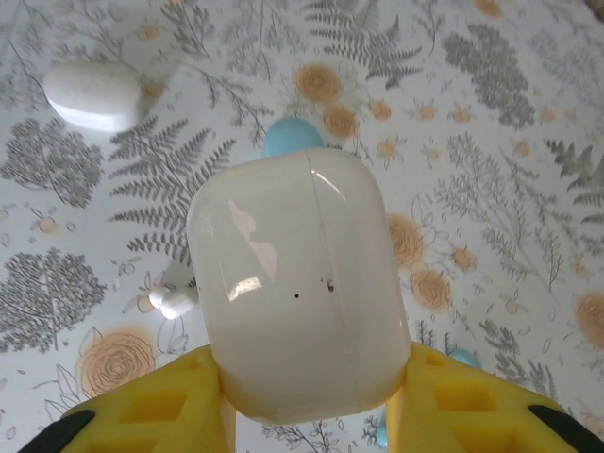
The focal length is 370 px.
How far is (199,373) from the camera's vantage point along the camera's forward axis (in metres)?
0.08

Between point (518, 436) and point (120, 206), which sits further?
point (120, 206)

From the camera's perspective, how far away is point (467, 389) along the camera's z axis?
0.07 meters

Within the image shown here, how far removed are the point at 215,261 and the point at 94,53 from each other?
280mm

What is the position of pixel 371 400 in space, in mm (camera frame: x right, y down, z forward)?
(14, 36, 75)

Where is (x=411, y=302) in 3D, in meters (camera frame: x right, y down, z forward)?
(0.073, 0.053, 0.253)

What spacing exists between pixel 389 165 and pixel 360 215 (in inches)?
8.95

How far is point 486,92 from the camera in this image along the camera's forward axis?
348mm

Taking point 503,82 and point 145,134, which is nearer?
point 145,134

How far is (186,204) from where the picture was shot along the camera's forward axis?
247 mm

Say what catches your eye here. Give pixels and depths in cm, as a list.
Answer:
- white charging case (297, 283): 7.4 cm

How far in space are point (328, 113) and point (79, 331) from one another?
0.23m

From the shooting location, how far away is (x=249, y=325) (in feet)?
0.25

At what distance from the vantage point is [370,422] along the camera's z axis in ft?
0.72

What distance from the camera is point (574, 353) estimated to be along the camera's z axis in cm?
26.4

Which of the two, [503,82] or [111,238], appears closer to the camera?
[111,238]

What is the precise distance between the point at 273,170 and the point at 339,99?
250mm

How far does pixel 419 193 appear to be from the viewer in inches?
11.36
